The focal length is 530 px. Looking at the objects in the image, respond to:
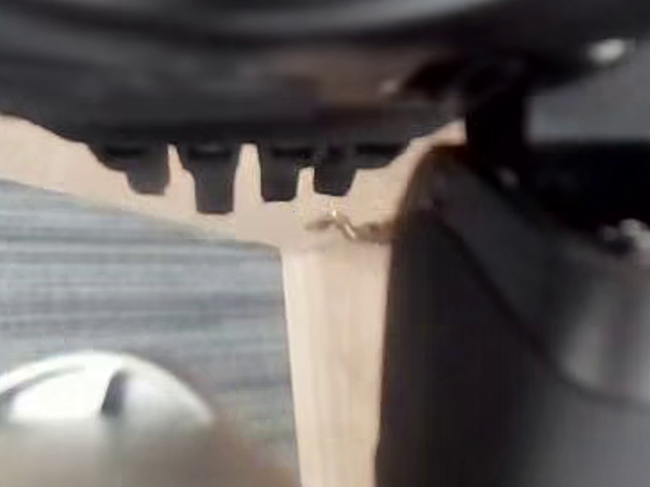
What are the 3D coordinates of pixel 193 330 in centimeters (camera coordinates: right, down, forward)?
(-14.1, 9.5, 56.2)

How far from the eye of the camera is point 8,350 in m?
0.47

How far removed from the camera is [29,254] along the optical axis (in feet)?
1.60

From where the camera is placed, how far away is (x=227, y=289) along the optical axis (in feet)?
1.94

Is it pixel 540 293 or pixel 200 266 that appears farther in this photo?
pixel 200 266

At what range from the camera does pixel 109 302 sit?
20.53 inches

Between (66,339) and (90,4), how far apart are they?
51.6cm

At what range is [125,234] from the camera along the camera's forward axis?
54.1cm

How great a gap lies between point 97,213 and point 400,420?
0.53m

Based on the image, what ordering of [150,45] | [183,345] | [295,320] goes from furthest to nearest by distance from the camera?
[295,320] → [183,345] → [150,45]

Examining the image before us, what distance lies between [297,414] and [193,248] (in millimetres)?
220

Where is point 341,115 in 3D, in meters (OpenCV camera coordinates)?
(0.002, -0.015, 0.064)

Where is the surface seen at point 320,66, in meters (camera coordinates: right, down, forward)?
(0.000, -0.018, 0.054)

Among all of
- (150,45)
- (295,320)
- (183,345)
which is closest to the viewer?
(150,45)

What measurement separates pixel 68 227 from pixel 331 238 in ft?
0.91

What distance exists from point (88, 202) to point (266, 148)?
19.75 inches

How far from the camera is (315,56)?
0.171 ft

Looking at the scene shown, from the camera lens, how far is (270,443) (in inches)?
23.06

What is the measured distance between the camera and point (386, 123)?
2.63 inches

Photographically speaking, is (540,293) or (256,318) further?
(256,318)

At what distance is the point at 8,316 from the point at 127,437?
17.86 inches

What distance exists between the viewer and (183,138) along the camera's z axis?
2.76 inches
